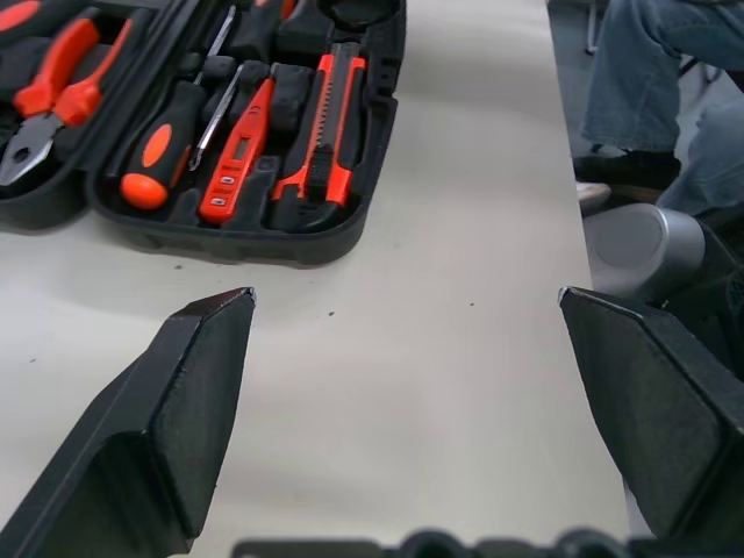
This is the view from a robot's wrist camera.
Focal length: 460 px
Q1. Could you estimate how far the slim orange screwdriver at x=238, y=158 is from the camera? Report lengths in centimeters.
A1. 23.6

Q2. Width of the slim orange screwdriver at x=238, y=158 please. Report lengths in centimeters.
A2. 1.8

